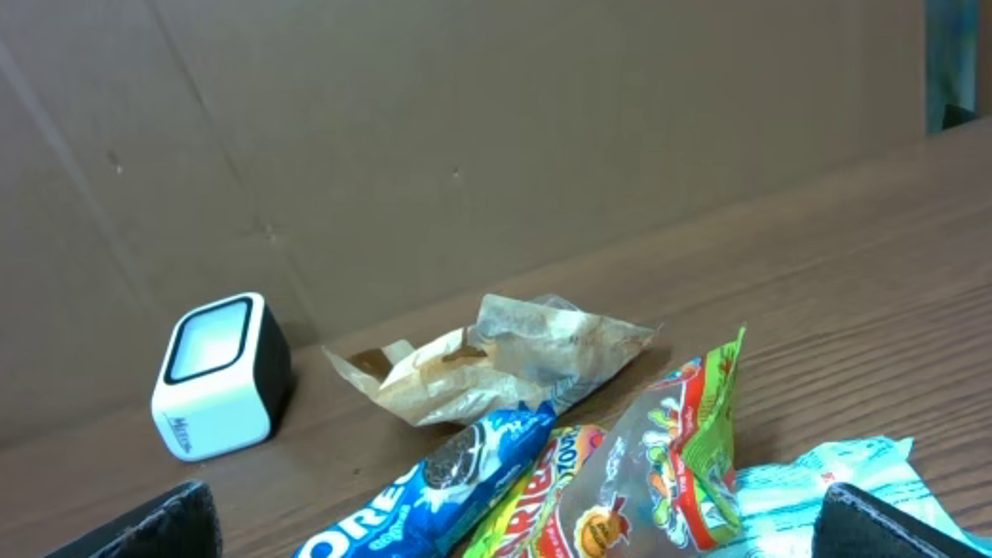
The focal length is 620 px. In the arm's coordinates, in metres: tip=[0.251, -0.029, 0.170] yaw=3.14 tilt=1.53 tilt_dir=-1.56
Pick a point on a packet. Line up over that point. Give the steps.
Packet: pixel (614, 517)
Going straight down, the gripper lands: below the picture
Error right in the picture ≈ 0.002 m
Error up in the picture ≈ 0.111 m
Picture right, in the arm's axes = (cos(yaw), sin(yaw)) = (cos(3.14), sin(3.14)) = (-1.000, 0.002)
Picture up, in the arm's axes = (-sin(yaw), cos(yaw)) = (-0.002, -1.000)
Move = error right × picture right + error up × picture up = 0.002 × (-1.000, 0.002) + 0.111 × (-0.002, -1.000) = (-0.002, -0.111) m
Target = tip + move = (0.251, -0.029) + (-0.002, -0.111) = (0.249, -0.140) m
Distance to move = √((-0.002)² + (-0.111)²) = 0.111 m
Lined up before moving (within 0.02 m)? 0.111 ≥ 0.02, so no
